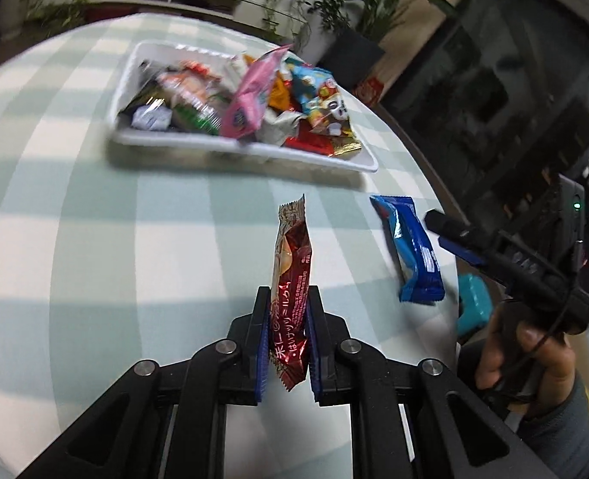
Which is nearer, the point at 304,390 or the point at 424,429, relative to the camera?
the point at 424,429

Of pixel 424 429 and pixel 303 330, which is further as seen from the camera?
pixel 303 330

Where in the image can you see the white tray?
(192,142)

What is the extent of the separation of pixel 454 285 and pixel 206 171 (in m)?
0.303

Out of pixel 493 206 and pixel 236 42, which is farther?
pixel 493 206

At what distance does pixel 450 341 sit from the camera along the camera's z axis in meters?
0.227

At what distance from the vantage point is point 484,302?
2.865 ft

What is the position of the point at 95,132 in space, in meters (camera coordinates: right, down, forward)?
(-0.158, -0.083, 0.155)

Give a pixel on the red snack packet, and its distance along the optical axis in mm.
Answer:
[291, 292], 102 mm

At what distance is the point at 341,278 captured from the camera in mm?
201

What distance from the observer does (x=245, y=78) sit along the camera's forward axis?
18.8cm

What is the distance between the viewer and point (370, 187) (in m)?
0.303

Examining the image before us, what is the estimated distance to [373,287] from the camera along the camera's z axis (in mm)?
214

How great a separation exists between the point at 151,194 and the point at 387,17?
7.913ft

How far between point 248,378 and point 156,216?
0.123 meters

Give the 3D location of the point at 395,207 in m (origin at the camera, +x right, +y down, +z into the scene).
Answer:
(0.106, -0.033, 0.266)

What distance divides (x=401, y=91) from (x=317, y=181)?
282.2 centimetres

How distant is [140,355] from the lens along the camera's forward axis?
106 millimetres

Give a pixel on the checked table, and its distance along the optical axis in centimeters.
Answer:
[80, 226], 12.0 centimeters

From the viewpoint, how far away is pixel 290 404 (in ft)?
0.420
